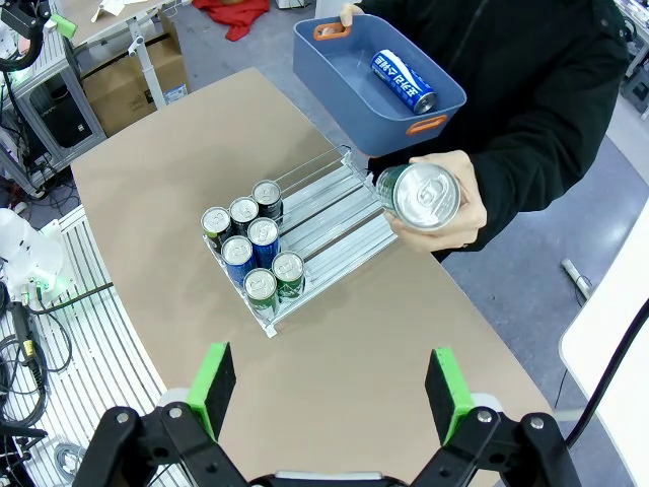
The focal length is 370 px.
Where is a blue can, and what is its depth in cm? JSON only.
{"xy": [400, 76], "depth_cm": 58.0}
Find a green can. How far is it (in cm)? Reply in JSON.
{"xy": [287, 264], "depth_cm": 57.7}
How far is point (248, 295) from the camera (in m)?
0.556
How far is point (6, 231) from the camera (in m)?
0.592
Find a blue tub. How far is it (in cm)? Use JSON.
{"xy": [355, 107], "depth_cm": 51.1}
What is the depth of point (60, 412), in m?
0.672
